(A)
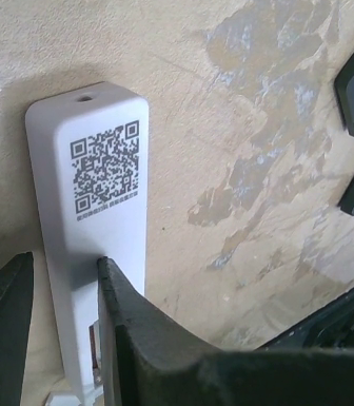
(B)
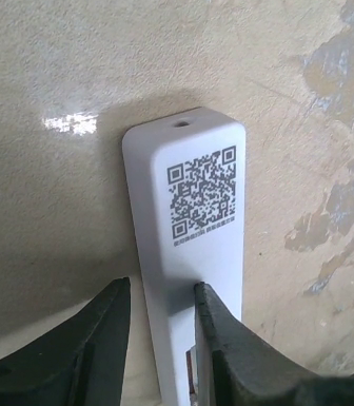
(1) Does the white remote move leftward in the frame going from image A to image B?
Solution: no
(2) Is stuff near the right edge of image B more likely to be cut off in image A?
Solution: no
